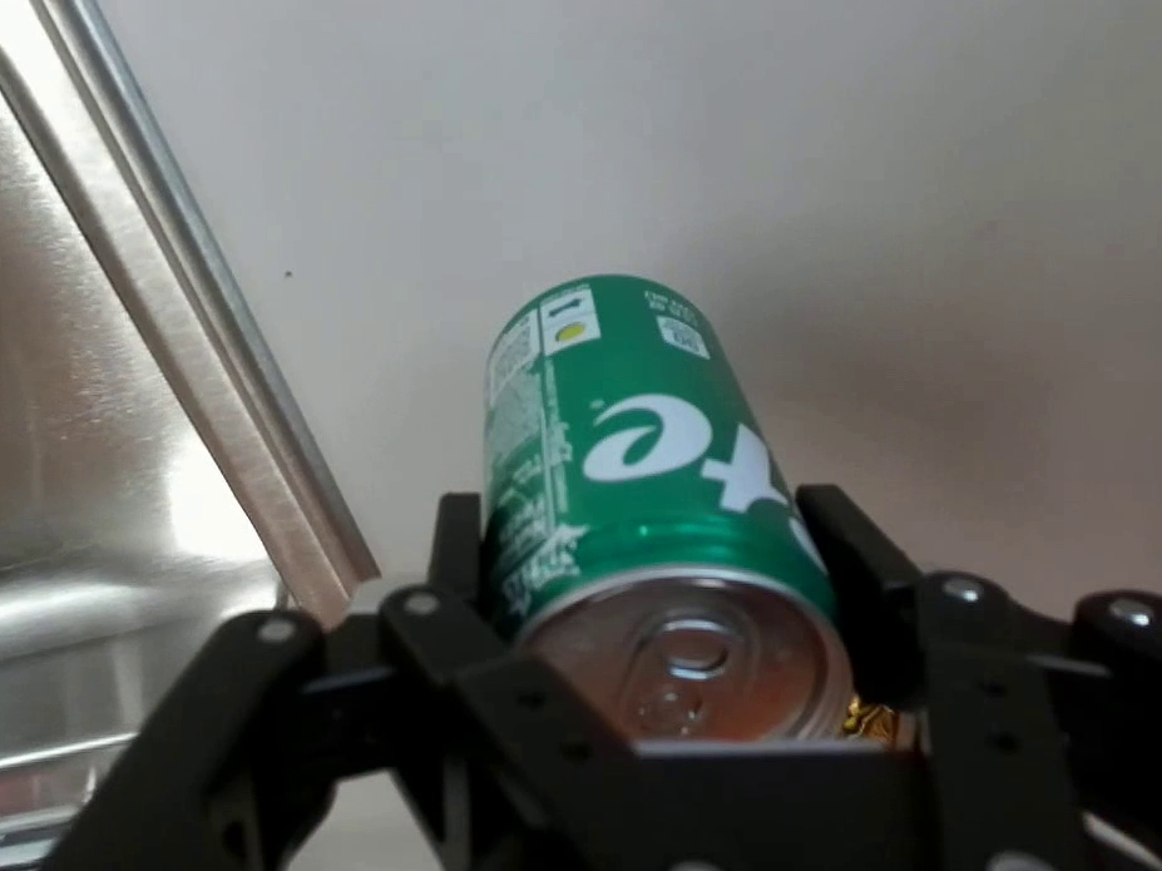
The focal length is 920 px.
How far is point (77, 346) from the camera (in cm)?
38.8
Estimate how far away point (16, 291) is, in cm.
37.6
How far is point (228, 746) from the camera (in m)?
0.095
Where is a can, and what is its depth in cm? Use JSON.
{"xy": [654, 568], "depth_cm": 12.4}
